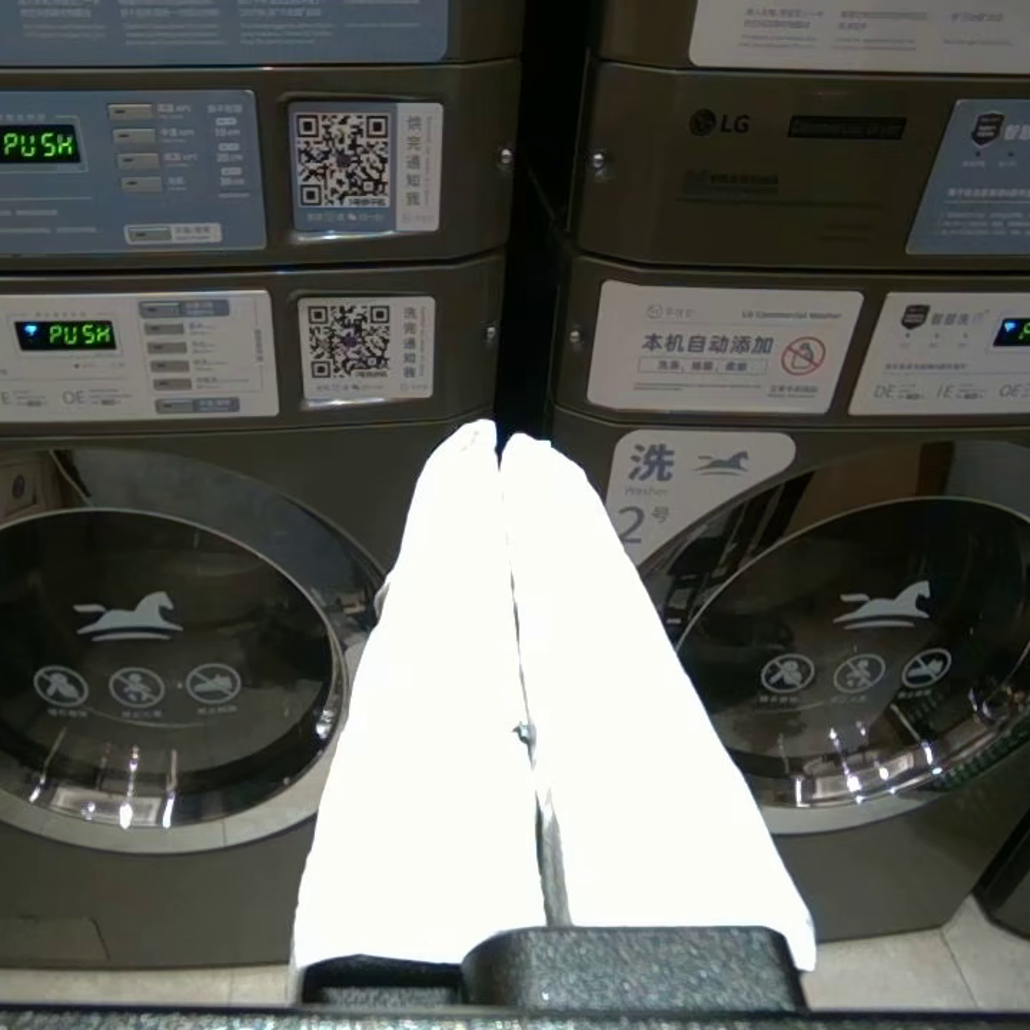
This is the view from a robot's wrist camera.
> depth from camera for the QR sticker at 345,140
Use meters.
Roughly 0.613 m.
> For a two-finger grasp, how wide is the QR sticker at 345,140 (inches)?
Roughly 2.5 in.
